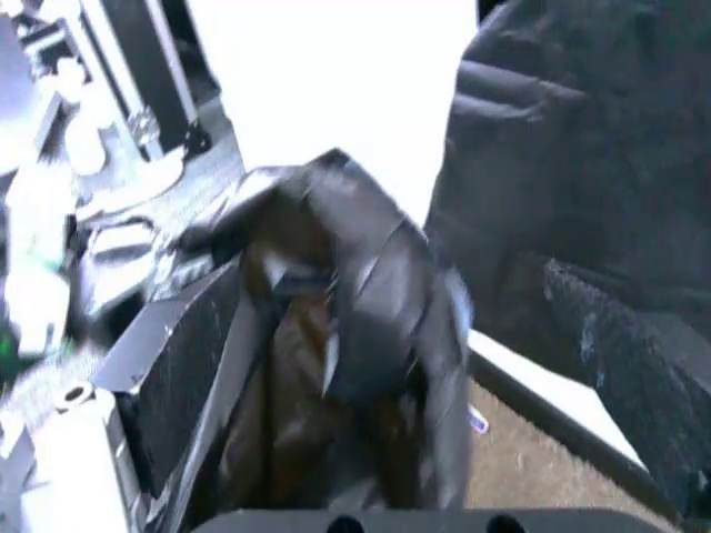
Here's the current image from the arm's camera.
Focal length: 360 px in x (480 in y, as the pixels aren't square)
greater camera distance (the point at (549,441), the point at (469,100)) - The point at (549,441).
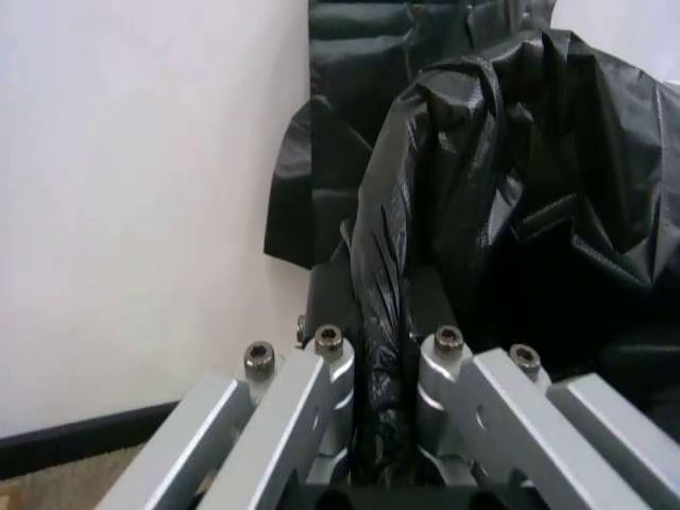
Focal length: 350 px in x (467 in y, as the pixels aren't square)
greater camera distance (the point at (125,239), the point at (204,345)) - The point at (204,345).
